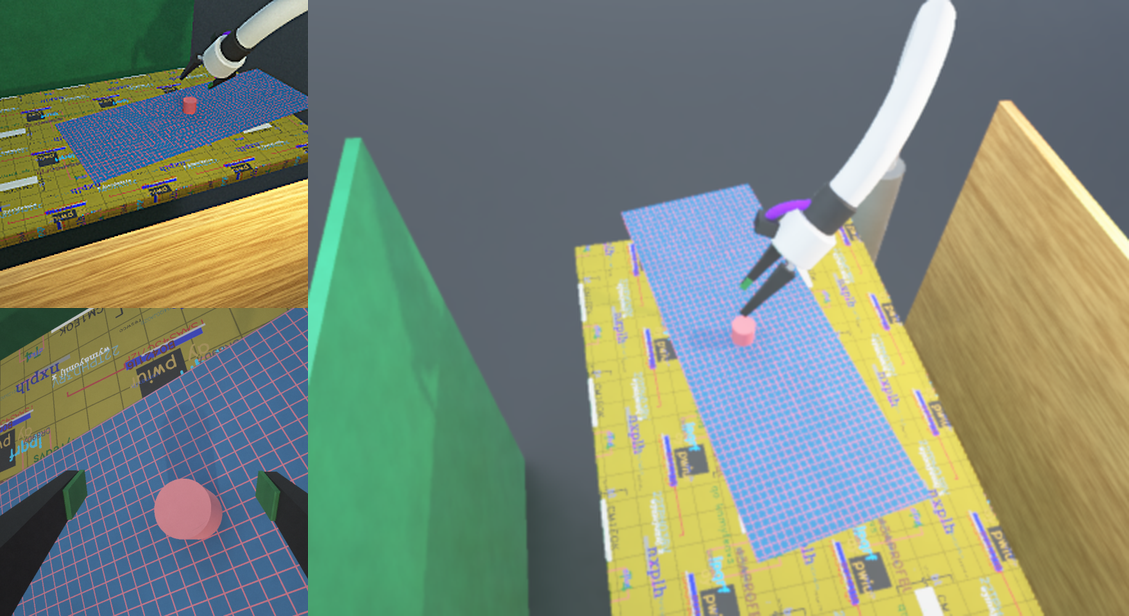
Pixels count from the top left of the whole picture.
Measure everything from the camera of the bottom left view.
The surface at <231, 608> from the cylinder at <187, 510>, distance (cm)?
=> 6.8 cm
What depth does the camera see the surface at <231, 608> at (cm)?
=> 16.4 cm
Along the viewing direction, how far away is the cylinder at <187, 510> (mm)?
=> 159 mm
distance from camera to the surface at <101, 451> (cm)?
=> 24.0 cm
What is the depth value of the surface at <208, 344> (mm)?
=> 223 mm
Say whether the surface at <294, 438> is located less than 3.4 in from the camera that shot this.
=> no
